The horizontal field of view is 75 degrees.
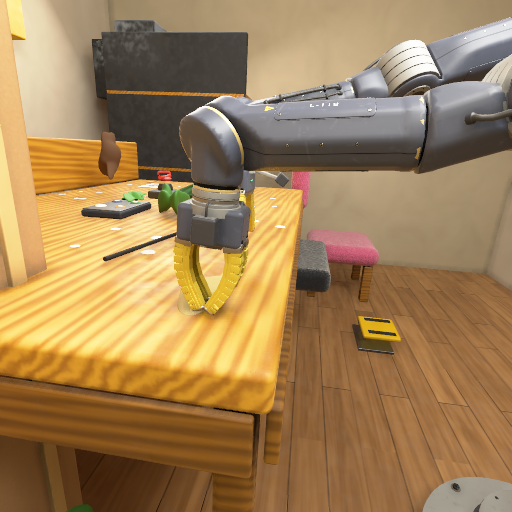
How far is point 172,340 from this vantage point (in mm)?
417

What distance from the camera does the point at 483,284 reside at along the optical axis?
2755 millimetres

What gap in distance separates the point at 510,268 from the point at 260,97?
249.0 centimetres

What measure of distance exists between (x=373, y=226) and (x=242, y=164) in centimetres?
284.9

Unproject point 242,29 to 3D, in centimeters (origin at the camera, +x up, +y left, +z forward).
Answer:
(185.8, 11.1, 273.8)

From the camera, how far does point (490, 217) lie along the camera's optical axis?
2.876m

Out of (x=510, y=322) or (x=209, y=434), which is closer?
(x=209, y=434)

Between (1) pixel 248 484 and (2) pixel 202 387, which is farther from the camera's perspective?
(1) pixel 248 484

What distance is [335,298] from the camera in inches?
92.56

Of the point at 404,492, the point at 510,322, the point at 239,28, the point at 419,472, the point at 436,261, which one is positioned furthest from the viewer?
the point at 436,261

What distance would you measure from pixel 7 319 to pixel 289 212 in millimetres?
1029

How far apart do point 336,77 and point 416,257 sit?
1720 mm

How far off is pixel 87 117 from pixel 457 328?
10.148ft

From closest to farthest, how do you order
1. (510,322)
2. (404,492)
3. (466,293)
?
(404,492)
(510,322)
(466,293)

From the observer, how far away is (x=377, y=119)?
0.345 m

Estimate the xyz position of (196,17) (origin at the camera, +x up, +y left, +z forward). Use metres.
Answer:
(1.973, 0.492, 2.763)

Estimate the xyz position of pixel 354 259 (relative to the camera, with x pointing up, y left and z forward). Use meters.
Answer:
(-0.023, -0.647, 2.193)

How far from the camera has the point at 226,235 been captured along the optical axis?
43.5 centimetres

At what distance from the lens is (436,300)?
7.874ft

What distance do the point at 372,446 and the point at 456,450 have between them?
11.62 inches

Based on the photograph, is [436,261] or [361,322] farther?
[436,261]

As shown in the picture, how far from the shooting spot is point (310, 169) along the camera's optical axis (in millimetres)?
402

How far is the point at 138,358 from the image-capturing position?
0.385 metres
